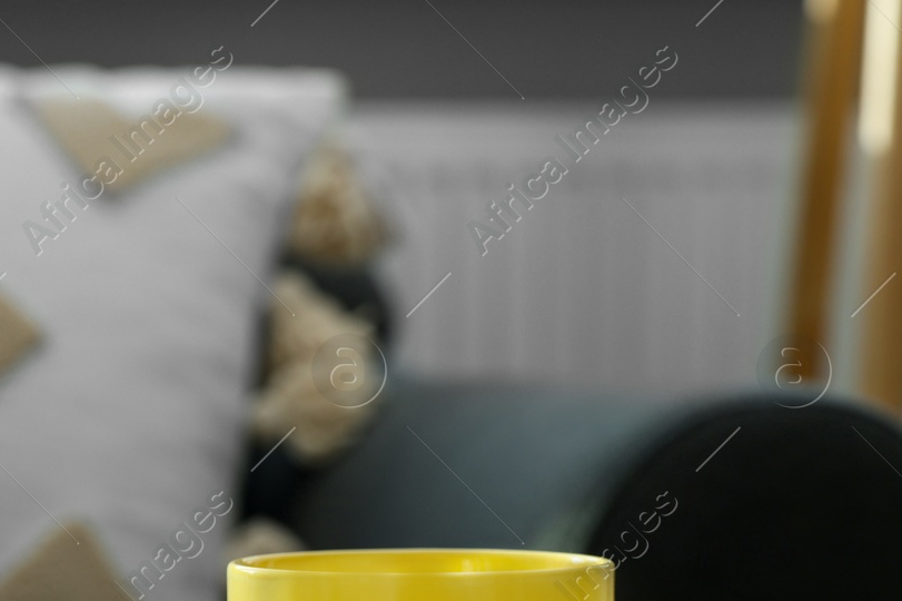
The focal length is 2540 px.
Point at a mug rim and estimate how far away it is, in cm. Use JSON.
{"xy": [419, 570], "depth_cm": 68.2}
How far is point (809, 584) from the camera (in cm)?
98.0
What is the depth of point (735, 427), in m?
0.96
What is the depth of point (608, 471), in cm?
95.6
